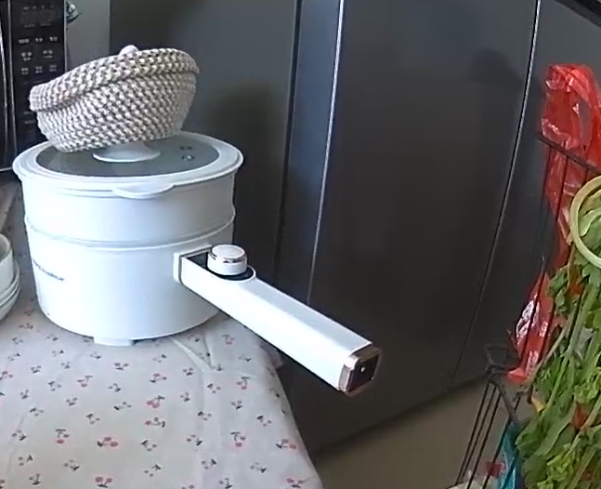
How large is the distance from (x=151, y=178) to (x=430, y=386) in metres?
0.69

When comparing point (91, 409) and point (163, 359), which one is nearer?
point (91, 409)

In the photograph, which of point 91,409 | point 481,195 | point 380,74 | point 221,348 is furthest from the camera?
point 481,195

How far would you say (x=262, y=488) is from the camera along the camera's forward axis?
410 mm

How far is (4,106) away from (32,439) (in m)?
0.45

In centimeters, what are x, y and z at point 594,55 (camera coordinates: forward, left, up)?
(96.9, -57.5, 39.4)

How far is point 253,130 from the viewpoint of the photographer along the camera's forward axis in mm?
721

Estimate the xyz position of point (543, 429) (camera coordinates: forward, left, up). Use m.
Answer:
(0.253, -0.122, -0.081)

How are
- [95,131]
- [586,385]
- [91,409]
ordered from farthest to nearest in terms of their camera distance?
[95,131] > [91,409] > [586,385]

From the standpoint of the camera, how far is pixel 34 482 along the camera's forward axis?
0.38 meters

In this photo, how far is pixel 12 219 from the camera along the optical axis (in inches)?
29.77

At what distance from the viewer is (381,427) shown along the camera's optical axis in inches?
37.80

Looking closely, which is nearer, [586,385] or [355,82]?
[586,385]

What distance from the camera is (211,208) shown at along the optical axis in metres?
0.55

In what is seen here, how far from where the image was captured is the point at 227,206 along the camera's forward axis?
0.58 m

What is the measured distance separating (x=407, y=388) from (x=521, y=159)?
0.43 m

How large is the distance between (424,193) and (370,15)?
0.26 metres

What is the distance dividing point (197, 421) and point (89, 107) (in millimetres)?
308

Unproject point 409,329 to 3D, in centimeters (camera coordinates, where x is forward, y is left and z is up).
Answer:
(86.1, -16.7, -12.3)

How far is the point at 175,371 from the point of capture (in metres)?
0.53

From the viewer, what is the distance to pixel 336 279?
706 mm

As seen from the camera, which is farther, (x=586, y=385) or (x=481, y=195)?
(x=481, y=195)

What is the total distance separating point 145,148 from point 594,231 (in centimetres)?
46.3
